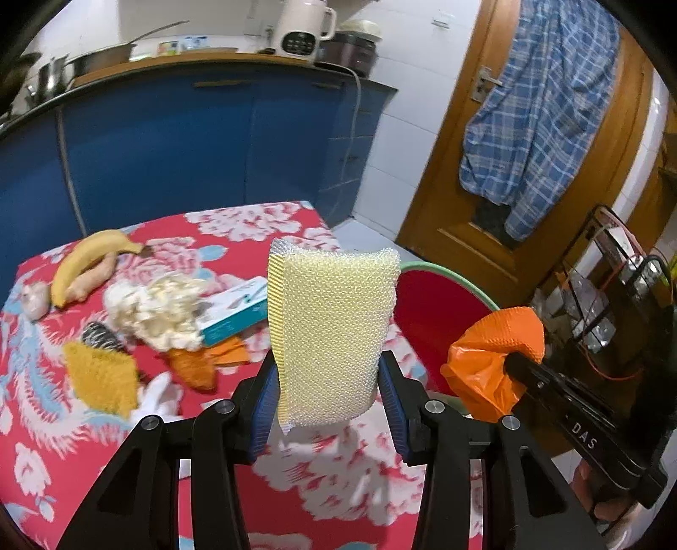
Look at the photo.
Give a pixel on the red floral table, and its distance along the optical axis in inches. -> [330, 478], 6 inches
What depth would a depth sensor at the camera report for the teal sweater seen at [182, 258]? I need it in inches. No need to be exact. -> not in view
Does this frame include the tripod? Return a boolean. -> false
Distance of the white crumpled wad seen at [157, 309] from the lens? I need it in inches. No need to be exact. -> 6
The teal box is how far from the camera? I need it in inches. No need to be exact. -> 8
